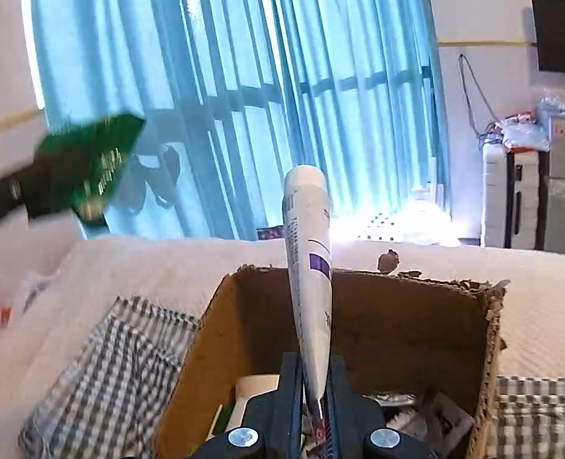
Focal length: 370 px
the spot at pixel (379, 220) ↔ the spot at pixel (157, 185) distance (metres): 1.24
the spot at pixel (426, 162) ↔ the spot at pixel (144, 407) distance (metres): 2.00
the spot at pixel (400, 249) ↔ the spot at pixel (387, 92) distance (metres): 1.64
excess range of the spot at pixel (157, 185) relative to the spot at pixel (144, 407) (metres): 0.82
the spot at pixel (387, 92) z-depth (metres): 1.98
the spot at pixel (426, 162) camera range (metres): 2.04
